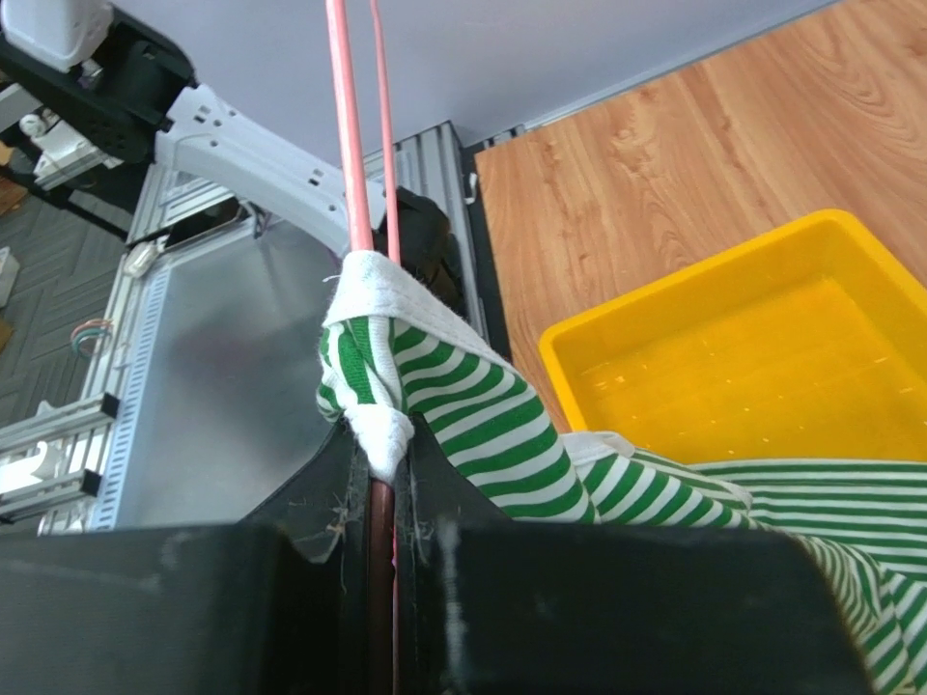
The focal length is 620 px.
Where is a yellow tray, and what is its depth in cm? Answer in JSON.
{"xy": [787, 350], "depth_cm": 48.3}
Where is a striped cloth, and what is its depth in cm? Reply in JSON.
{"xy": [877, 514], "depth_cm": 38.9}
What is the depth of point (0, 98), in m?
0.76
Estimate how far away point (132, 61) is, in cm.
49.3
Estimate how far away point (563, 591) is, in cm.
3.2
